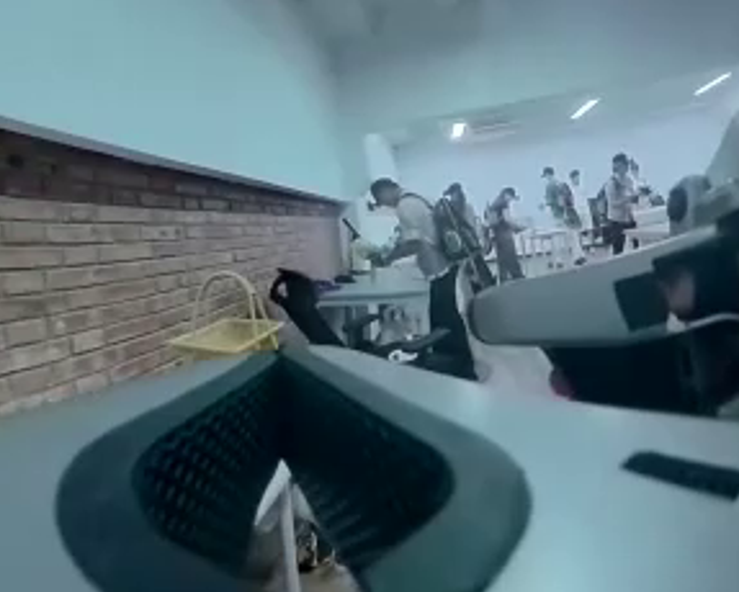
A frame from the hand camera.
How far does the spot at pixel [560, 99] lie from the point of view of this shot?
1) 689 cm
2) 344 cm
Answer: 2) 344 cm
What distance is the spot at pixel [361, 47] from the camera at?
1) 160 cm
2) 335 cm
Answer: 2) 335 cm
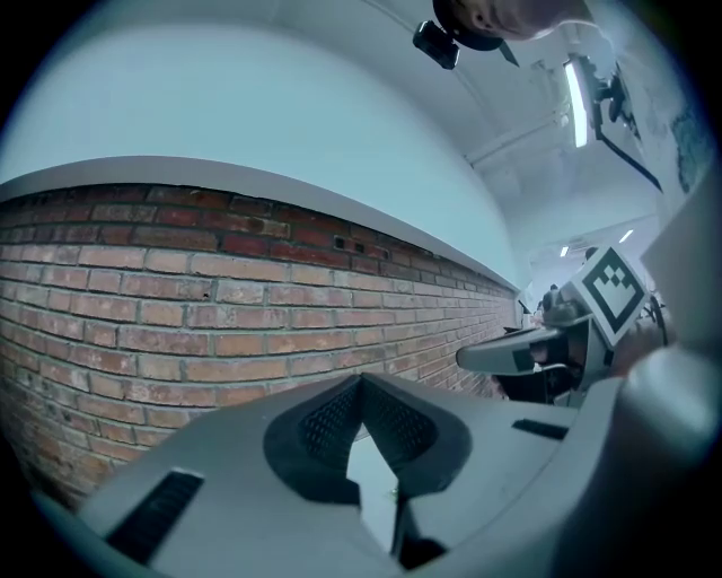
How far does the spot at pixel [314, 393] lie from the point of view of this shot?
1) 8 cm
2) 13 cm
Answer: 1) 8 cm
What distance is the spot at pixel [231, 281] from the camera at?
1) 59 cm
2) 34 cm
Answer: 2) 34 cm
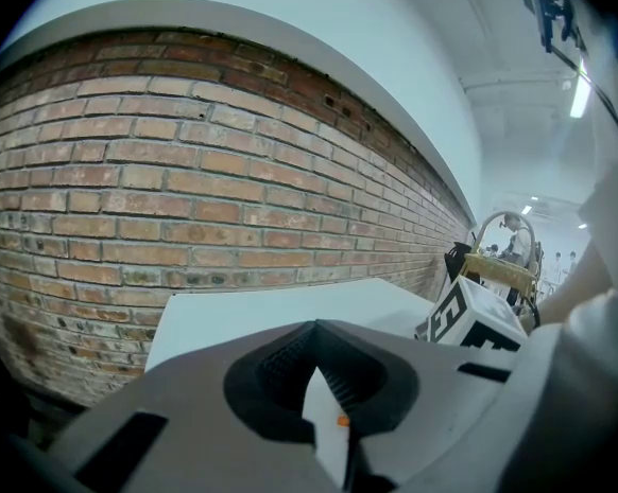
How far does the spot at pixel [279, 209] lie from the point of view of this shot?
1) 43 cm
2) 23 cm
Answer: 1) 43 cm
What distance is the spot at pixel [226, 289] from the camera at?
1) 69 cm
2) 41 cm
3) 117 cm
Answer: 2) 41 cm
